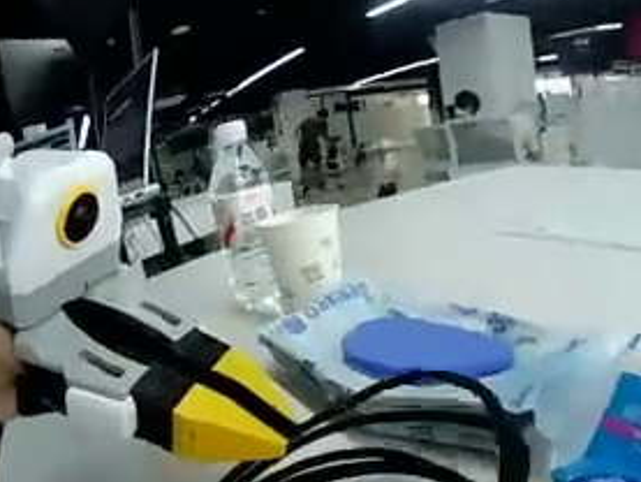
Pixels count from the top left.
Checking: how far is the spot at pixel (500,126) from my camera right now?
About 2.740 m from the camera.
Camera-to-spot at pixel (473,72) range?
The spot at pixel (473,72) sits about 4.758 m away.
Find the depth of the spot at pixel (227,205).
Looks like 0.449 m.
closer one? the spot at pixel (295,232) / the spot at pixel (406,75)
The spot at pixel (295,232) is the nearer one.
How far away from the viewer does the spot at pixel (362,367) sit?
Maybe 0.267 m.
Estimate the camera's range to the spot at pixel (355,353).
Maybe 0.277 m.
Compute the norm of the vector from the spot at pixel (362,367) to the spot at pixel (227,205).
approx 0.236 m
